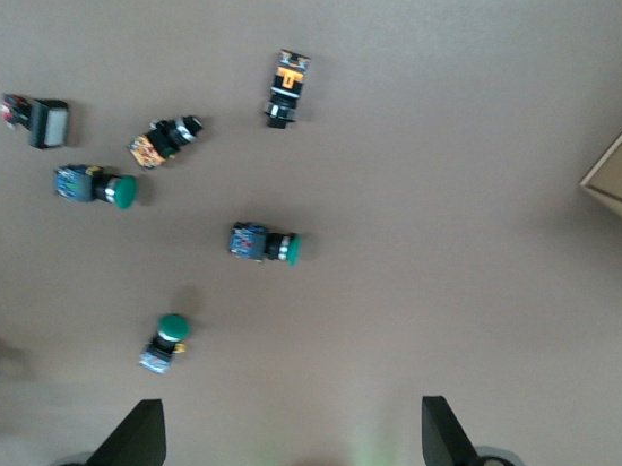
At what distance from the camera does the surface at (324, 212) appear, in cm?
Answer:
It's about 51.6 centimetres away.
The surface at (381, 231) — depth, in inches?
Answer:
Somewhere near 20.6 inches.
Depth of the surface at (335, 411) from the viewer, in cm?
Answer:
Around 62.1 centimetres.
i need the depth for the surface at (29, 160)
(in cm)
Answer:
Roughly 50.5 centimetres from the viewpoint.
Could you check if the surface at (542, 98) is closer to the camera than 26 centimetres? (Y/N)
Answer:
N.
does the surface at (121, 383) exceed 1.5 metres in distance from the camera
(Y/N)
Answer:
N.
